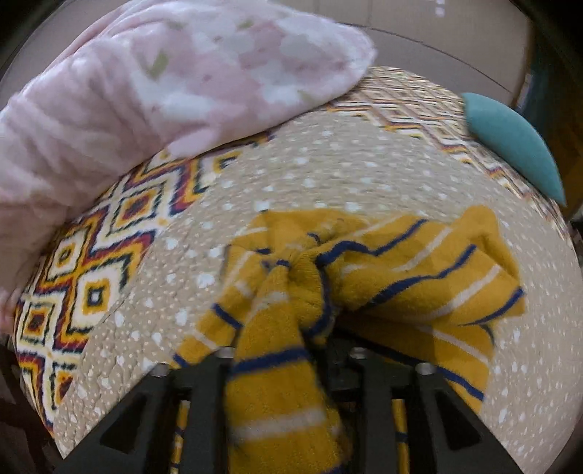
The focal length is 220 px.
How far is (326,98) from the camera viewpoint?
0.38 meters

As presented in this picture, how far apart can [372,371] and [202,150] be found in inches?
12.62

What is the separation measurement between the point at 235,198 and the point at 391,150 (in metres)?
0.26

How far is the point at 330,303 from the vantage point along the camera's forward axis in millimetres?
105

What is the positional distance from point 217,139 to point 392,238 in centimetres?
26.0

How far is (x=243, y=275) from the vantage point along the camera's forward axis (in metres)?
0.15

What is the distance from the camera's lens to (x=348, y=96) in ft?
1.50

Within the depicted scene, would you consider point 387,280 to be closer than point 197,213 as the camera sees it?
Yes

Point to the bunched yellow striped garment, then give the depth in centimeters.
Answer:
(364, 278), 10.3 centimeters

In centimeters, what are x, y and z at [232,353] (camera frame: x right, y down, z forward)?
(-2.2, 4.1, 8.1)

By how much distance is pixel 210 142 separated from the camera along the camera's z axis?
0.891 feet

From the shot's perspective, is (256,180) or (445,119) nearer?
(256,180)

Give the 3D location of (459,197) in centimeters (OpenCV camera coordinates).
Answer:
(25.9, -8.1, 25.8)

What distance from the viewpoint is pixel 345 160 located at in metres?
0.28

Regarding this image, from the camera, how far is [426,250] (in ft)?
0.39

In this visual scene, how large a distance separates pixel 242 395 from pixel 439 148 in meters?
0.49

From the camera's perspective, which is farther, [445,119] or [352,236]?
[445,119]

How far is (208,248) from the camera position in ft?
0.67
